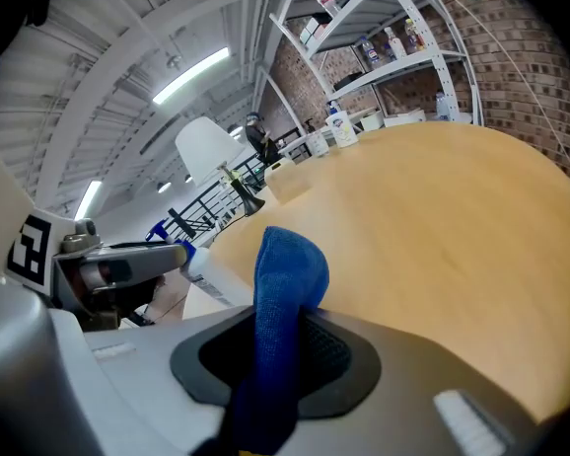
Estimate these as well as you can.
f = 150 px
- Please tell me whether the cloth located at 287,282 or the bottle located at 208,274 is farther from the camera.
- The bottle
- What distance separates the surface at 249,127 from the camera?
- 83.1 inches
- Say the depth of the surface at 168,304.
- 83.4 inches
- Please report the distance between the lens and the surface at 343,320.
- 2.7 inches
- farther from camera: the surface at 272,339 than the surface at 314,250? (yes/no)
- No
